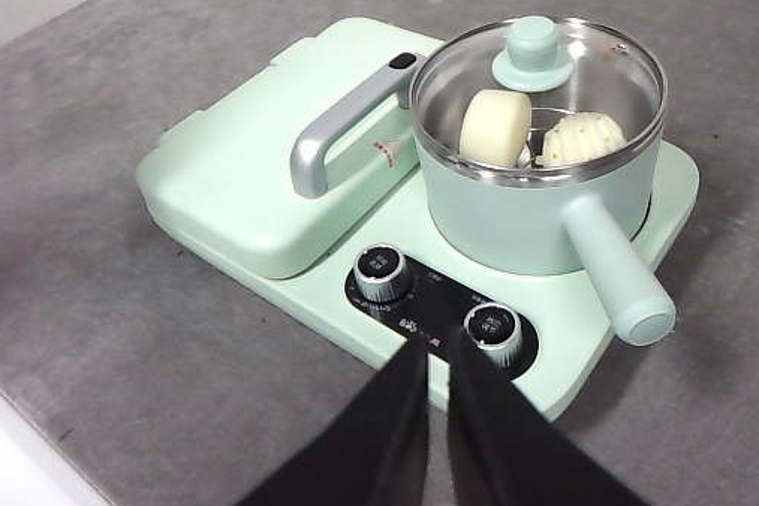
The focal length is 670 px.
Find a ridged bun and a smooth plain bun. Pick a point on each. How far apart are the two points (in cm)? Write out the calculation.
Ridged bun: pixel (584, 139), depth ≈ 41.7 cm
Smooth plain bun: pixel (494, 125), depth ≈ 43.7 cm
Gap across the image ≈ 5.5 cm
Depth gap = 43.7 − 41.7 = 2.0 cm
Straight-line distance = √(gap across the image² + depth gap²) = √(5.5² + 2.0²) = 5.9 cm
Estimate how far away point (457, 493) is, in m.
0.129
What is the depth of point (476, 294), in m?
0.419
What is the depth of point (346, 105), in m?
0.462
